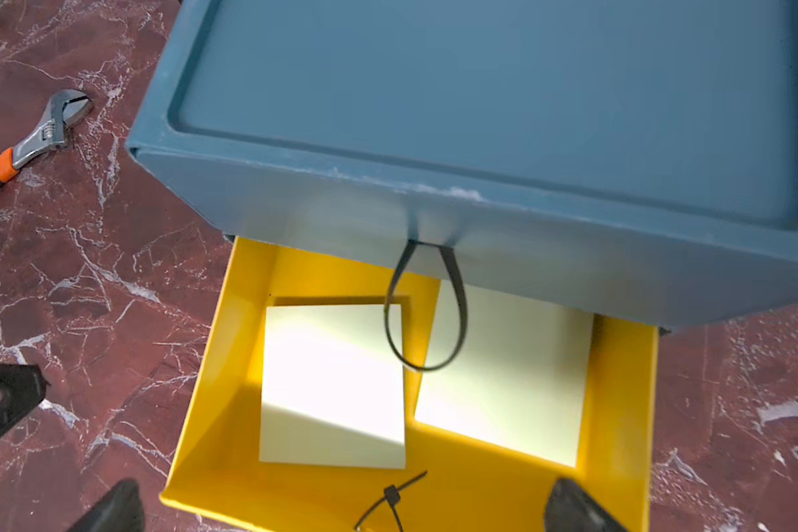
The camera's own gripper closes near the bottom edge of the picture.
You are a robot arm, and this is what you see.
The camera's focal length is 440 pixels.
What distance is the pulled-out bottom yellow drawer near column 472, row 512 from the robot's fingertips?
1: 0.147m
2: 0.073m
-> 1
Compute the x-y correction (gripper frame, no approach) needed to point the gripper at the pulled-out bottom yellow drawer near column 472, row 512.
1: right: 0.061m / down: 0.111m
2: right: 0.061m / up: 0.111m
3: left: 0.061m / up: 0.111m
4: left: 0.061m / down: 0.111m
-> 1
